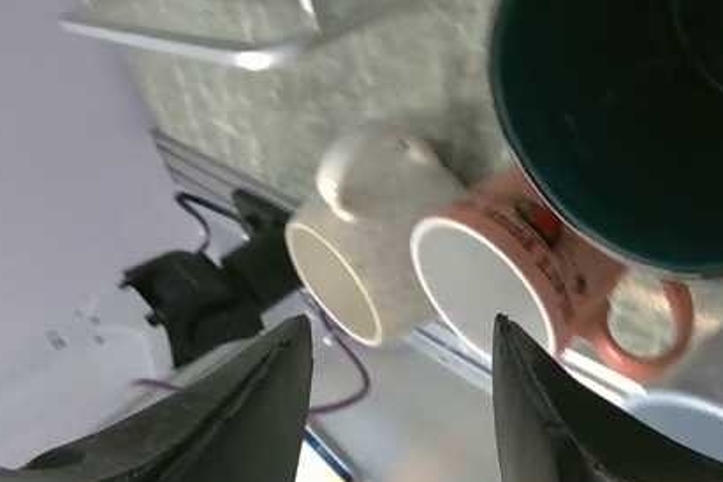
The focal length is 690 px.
Q: Taking error as where the robot ended minus where it should be, in image x increasing rightward: if it should be at the dark green cup near <697, 41> but ended at the cream mug near <380, 176>, is the error positive or negative?
A: negative
Q: On a round trip from its current spot to the dark green cup near <697, 41> and back, does the gripper's outbound leg head left in the camera view?
A: no
Q: Which direction should the dark green cup near <697, 41> be pushed, toward the camera or away from the camera, so it ends up the same distance from the lens as the cream mug near <380, 176>?
A: away from the camera
